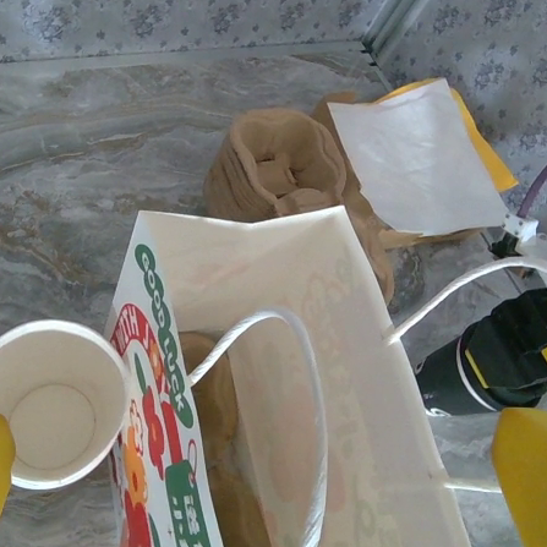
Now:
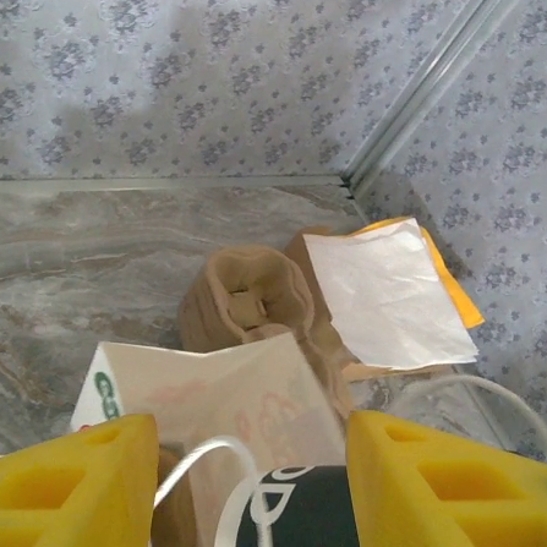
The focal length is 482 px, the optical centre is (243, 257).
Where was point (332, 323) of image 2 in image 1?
[361, 192]
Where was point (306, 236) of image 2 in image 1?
[330, 104]
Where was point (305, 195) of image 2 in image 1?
[325, 62]
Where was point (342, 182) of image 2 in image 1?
[363, 48]
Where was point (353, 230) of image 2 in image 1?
[378, 97]
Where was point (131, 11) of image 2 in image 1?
out of view
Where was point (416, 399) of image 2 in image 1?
[446, 266]
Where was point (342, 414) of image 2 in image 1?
[379, 273]
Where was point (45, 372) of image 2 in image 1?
[77, 254]
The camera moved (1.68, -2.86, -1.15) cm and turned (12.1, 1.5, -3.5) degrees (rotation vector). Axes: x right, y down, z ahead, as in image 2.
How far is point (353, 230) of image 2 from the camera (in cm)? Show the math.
Match in image 1: (378, 97)
Lens distortion: small
With the camera's turn undone = (378, 97) rotated by (-12.1, -1.5, 3.5) degrees = (365, 212)
Parallax in y = 212 - 230 = -18 px
Pixels from centre = 212 - 257 = -45 px
Depth = (focal length * move down - pixels from centre * move ahead) / parallax = (482 * (-2.86) - (-45) * (-1.15)) / (-18) = (-1378.52 - 51.75) / (-18) = -1430.27 / (-18) = 79.5 cm
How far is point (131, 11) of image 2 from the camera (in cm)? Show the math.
Match in image 1: out of view, so can't triangulate
Depth ≈ 50.2 cm
